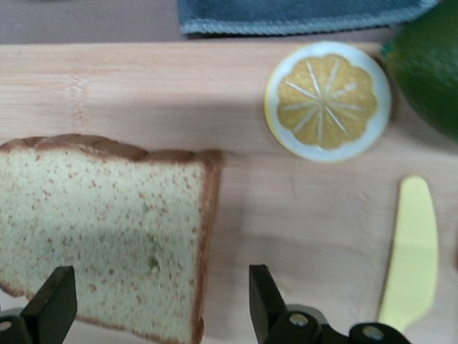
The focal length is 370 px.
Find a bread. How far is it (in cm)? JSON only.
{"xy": [113, 210], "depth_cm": 20.7}
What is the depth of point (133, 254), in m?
0.21
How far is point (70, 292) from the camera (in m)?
0.15
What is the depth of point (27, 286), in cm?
22.8
